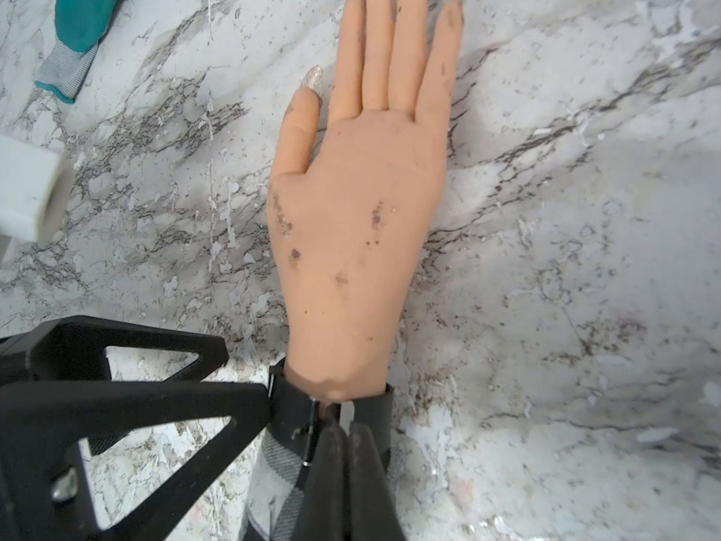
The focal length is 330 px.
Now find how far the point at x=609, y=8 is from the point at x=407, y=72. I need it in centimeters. 8.7 cm
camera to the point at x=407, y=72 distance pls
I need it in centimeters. 14.3 cm
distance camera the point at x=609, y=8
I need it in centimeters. 14.3 cm
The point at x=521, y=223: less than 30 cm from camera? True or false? True
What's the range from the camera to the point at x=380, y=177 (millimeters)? 123 mm
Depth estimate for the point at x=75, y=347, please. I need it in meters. 0.138 m
